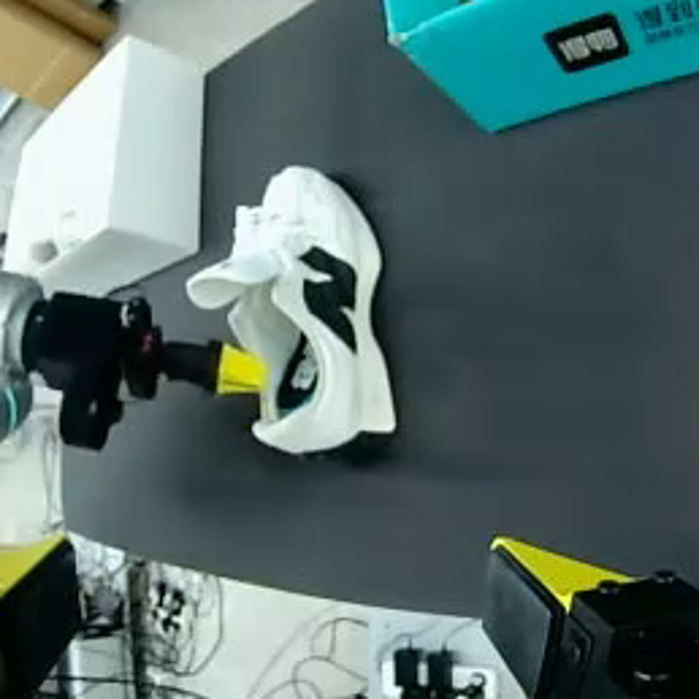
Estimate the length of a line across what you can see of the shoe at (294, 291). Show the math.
Actual size ≈ 22.3 cm
Edges: (255, 210), (362, 433)
Size in the image = √((362 − 255)² + (433 − 210)²) = 247 px
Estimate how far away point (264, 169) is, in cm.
67.2
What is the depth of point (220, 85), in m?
0.771
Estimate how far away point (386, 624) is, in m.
1.177
